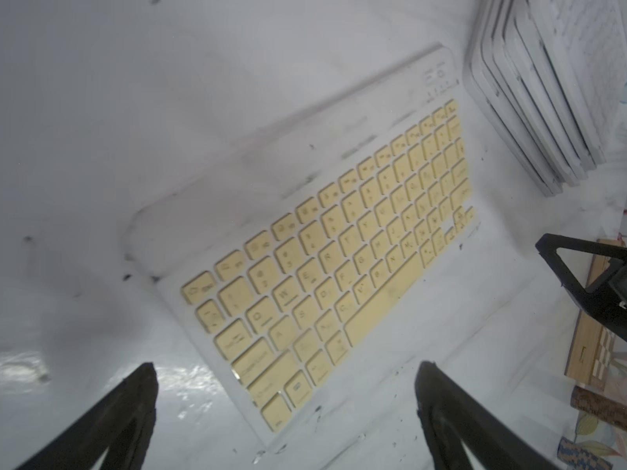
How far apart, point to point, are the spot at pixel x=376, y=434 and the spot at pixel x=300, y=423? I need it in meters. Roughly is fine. 0.08 m
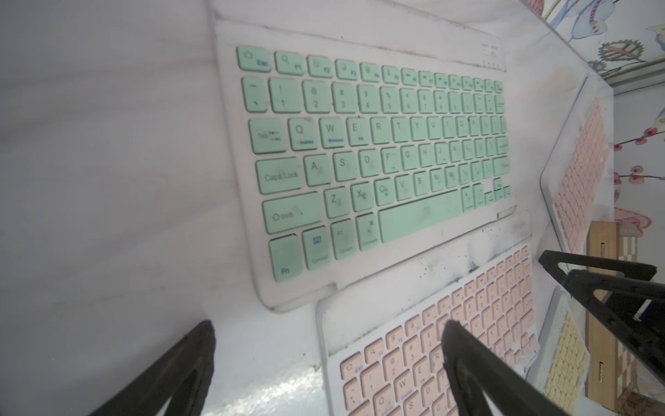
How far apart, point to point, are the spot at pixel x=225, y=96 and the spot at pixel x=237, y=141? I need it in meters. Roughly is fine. 0.02 m
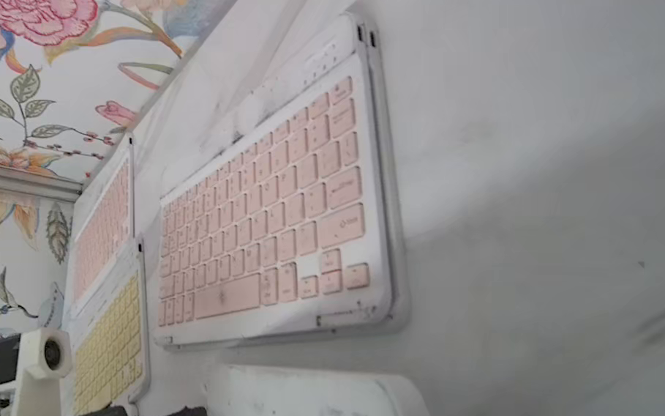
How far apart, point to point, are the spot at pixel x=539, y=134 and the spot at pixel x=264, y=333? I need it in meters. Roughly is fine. 0.16 m
